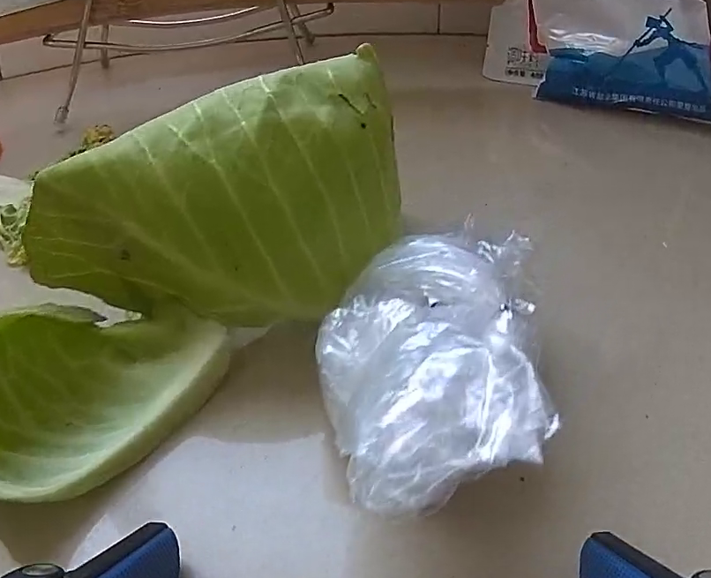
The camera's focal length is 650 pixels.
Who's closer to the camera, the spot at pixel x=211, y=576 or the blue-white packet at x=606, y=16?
spot at pixel x=211, y=576
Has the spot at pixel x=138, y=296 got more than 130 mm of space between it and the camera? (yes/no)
yes
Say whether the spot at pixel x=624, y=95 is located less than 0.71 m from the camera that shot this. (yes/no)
yes
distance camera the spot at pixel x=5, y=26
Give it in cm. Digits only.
32.4
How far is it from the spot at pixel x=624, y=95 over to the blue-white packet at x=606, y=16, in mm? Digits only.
48
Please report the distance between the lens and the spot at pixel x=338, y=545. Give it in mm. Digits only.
153
